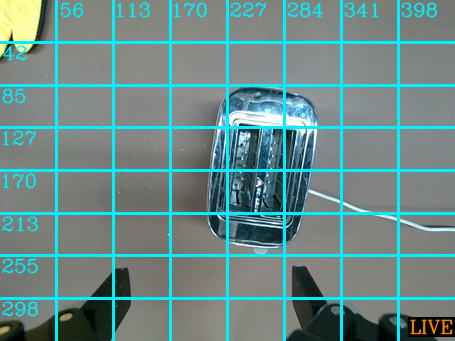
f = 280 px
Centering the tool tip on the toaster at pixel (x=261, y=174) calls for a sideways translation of 6.3 centimeters to the right.
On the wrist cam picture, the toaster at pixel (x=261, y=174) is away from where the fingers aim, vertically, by 2.6 centimeters up.
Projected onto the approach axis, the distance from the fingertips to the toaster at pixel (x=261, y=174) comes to 25.8 centimeters.
